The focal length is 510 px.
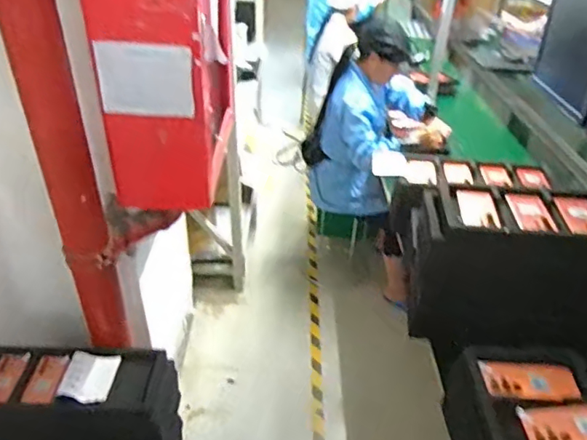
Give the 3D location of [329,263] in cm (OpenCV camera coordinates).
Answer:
(21.0, 26.7, 295.3)

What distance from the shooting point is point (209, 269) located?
2516mm

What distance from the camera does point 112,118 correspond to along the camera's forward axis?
1.309 metres

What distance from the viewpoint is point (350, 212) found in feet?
7.807

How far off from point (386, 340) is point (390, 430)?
0.505m

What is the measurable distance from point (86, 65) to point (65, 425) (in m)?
0.902

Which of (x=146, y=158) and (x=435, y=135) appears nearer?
(x=146, y=158)

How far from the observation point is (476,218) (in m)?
1.174

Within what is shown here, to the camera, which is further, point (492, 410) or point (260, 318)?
point (260, 318)

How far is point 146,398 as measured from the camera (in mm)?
1335

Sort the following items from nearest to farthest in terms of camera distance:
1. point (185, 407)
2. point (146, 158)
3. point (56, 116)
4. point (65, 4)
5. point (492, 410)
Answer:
point (492, 410) < point (65, 4) < point (56, 116) < point (146, 158) < point (185, 407)

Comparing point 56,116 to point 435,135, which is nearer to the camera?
point 56,116

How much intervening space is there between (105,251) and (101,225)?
4.19 inches

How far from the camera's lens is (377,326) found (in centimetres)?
286.5

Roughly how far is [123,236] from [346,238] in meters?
1.664

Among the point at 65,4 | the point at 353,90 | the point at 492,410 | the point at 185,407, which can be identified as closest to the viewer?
the point at 492,410

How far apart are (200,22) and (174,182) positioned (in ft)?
1.314

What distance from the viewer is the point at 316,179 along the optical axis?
7.917 feet

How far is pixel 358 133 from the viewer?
7.067 feet

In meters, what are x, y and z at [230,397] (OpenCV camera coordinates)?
(-0.264, 0.739, 2.021)

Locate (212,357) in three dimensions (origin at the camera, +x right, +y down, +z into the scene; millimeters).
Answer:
(-370, 632, 2250)

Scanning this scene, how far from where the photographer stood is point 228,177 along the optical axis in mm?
2403

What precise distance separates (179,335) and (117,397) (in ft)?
3.466
